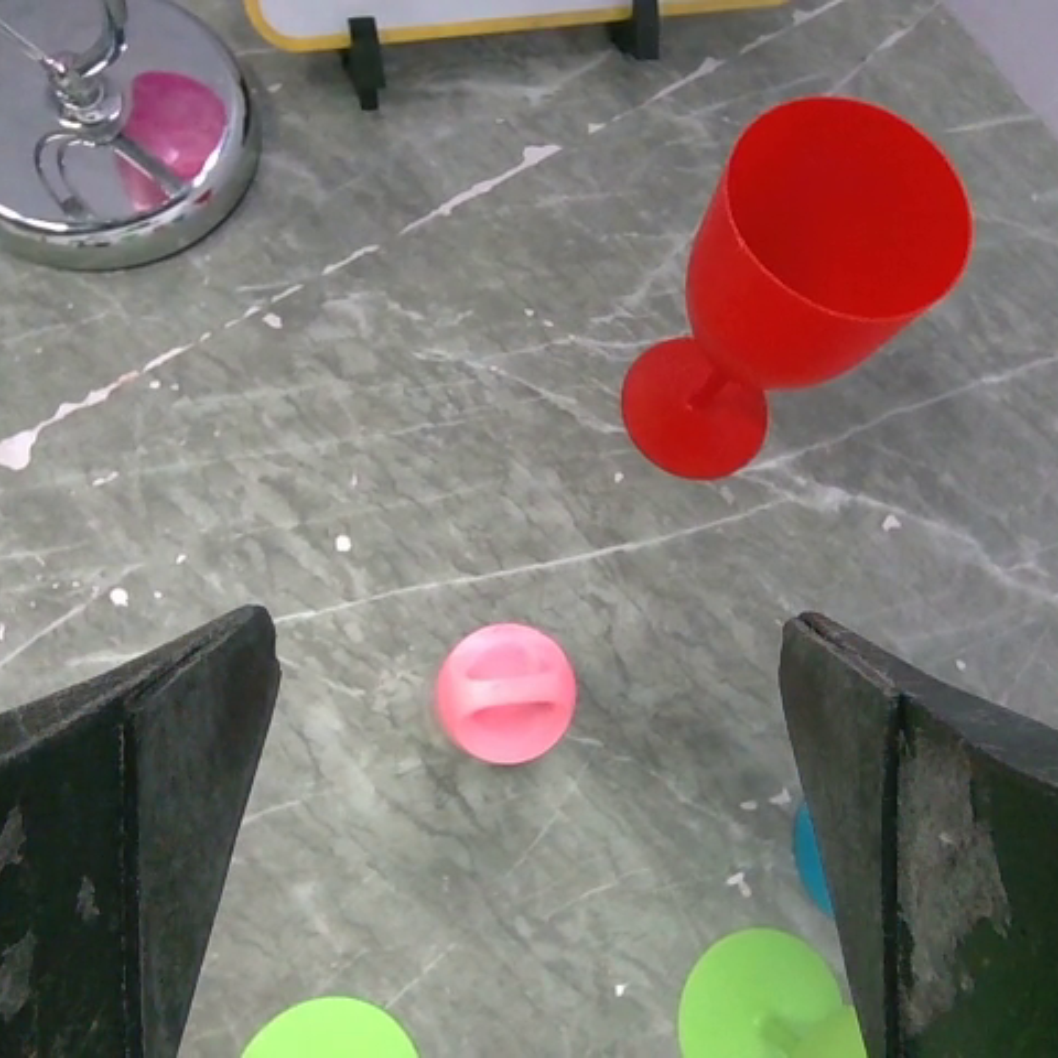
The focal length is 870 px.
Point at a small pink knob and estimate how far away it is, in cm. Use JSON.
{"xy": [508, 693], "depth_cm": 24.9}
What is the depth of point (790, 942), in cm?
37.3
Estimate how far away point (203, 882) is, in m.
0.117
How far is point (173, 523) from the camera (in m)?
0.373
